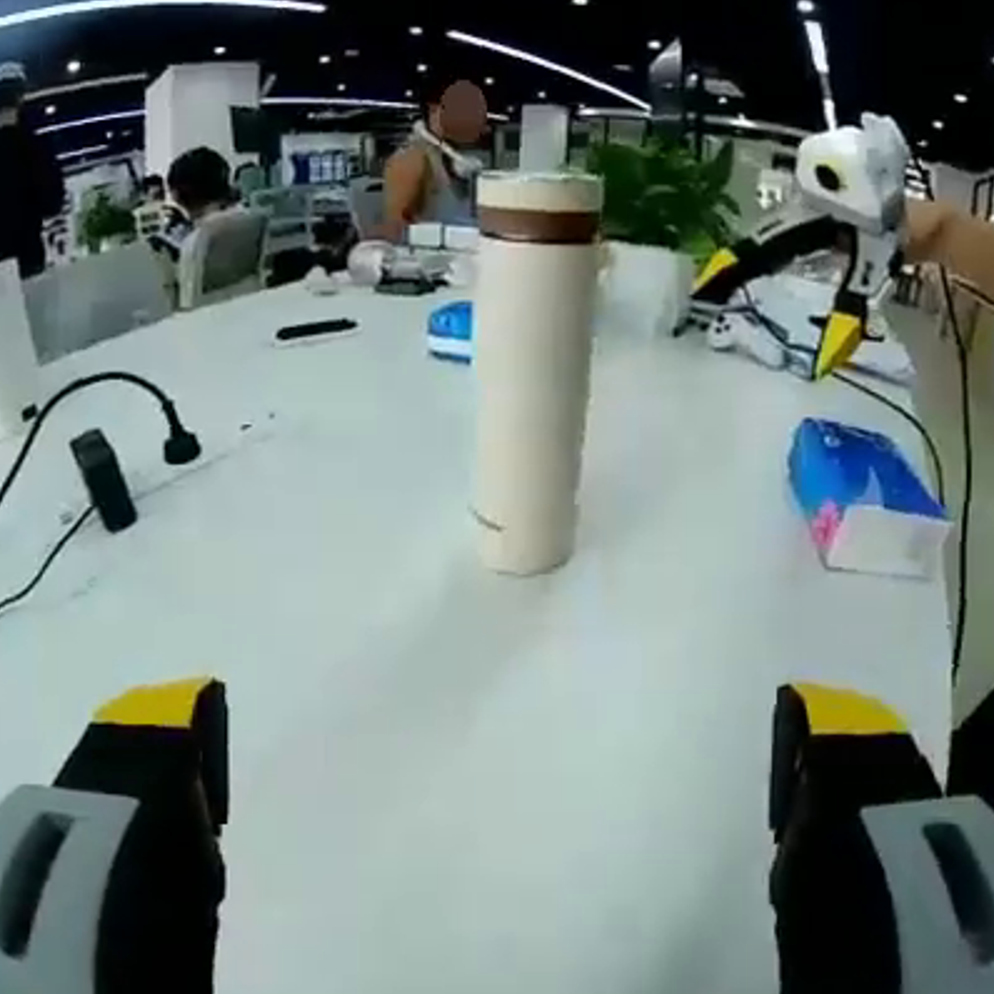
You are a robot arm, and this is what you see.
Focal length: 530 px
Prompt: Which horizontal direction in the camera image points from the cup near x=535, y=375 toward the white worktop near x=348, y=675: right or left? Format: JSON
Response: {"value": "left"}

Prompt: Which way, right or left in the camera's view, would the white worktop near x=348, y=675 move if kicked on the side turned away from the cup near x=535, y=375? Format: JSON
Response: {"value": "right"}

